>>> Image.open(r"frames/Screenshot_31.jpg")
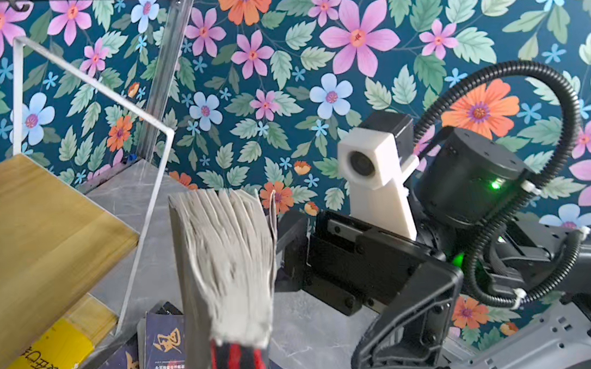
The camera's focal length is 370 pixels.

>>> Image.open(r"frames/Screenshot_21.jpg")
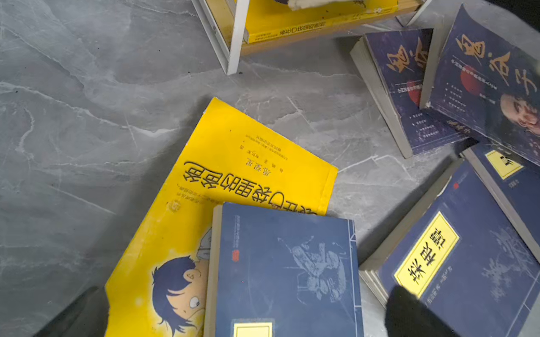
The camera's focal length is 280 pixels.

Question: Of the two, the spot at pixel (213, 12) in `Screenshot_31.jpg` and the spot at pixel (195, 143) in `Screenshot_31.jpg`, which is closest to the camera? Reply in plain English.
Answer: The spot at pixel (213, 12) in `Screenshot_31.jpg`, by the look of it.

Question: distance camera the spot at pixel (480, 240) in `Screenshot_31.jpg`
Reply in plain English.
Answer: The depth is 12.7 in.

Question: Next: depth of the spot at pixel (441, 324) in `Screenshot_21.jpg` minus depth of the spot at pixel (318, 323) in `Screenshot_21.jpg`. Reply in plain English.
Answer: Close to -6.1 in.

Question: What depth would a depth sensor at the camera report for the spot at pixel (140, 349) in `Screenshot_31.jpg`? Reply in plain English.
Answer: I'd estimate 20.0 in.

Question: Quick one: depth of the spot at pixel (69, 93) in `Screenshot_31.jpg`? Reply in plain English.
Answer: Maybe 23.6 in.

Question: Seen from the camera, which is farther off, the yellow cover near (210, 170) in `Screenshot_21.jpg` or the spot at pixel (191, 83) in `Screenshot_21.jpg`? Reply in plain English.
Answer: Farther: the spot at pixel (191, 83) in `Screenshot_21.jpg`

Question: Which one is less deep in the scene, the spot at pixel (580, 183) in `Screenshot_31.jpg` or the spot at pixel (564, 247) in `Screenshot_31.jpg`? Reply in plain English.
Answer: The spot at pixel (564, 247) in `Screenshot_31.jpg`, I think.

